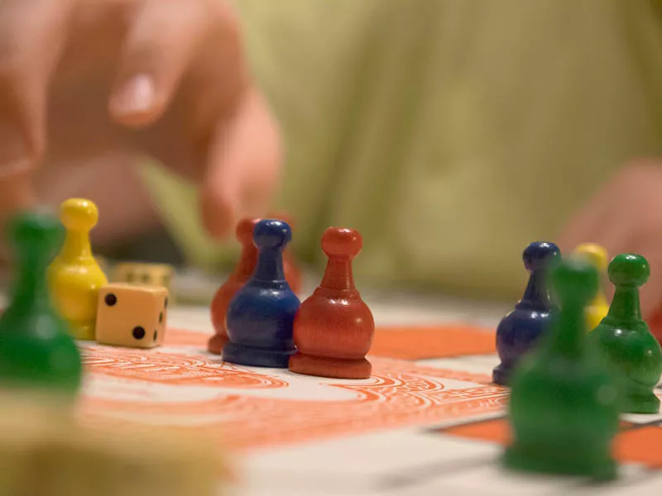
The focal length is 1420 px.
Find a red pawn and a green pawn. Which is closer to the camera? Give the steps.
Red pawn: pixel (334, 317), depth: about 25.0 cm
Green pawn: pixel (565, 392), depth: about 19.2 cm
Comparison: 19.2 < 25.0
Closer: green pawn
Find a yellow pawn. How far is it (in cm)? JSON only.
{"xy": [78, 269], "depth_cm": 27.9}
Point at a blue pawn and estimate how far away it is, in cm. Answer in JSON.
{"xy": [264, 305], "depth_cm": 25.8}
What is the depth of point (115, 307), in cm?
26.9
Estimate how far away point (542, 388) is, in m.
0.193
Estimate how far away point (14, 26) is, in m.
0.338
